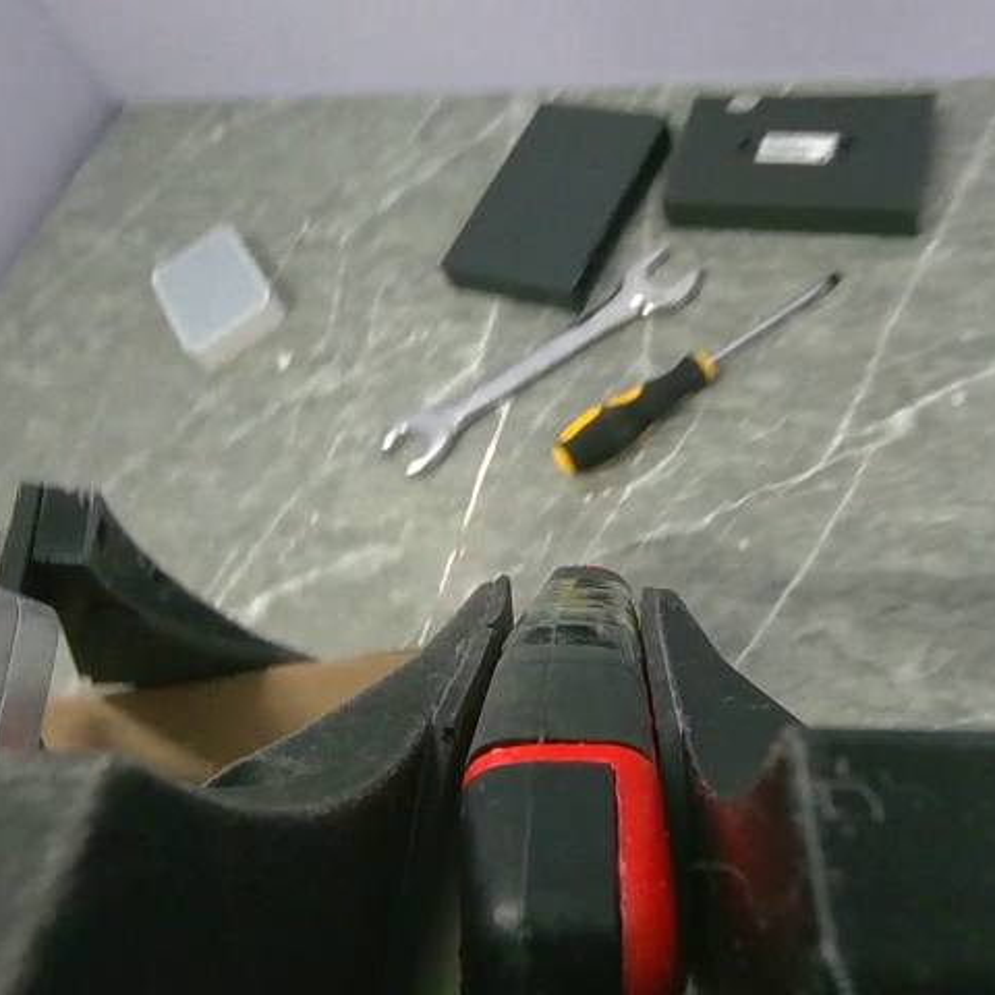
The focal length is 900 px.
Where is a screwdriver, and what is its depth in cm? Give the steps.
Location: (606, 430)
Endpoints: (556, 464), (839, 275)
Size in the image = √((839 - 556)² + (464 - 275)²) = 340 px
True size ≈ 20.5 cm
Distance from the camera = focal length · true size / size in the image = 900 · 20.5 / 340 = 54.3 cm
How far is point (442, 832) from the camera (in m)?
0.086
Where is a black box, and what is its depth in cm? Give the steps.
Location: (794, 164)
Endpoints: (674, 155), (928, 165)
Size in the image = √((928 - 674)² + (165 - 155)²) = 254 px
True size ≈ 15.9 cm
Distance from the camera = focal length · true size / size in the image = 900 · 15.9 / 254 = 56.3 cm
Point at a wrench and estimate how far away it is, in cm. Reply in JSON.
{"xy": [643, 299], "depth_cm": 55.8}
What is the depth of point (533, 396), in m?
0.552
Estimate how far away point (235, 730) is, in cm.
27.9
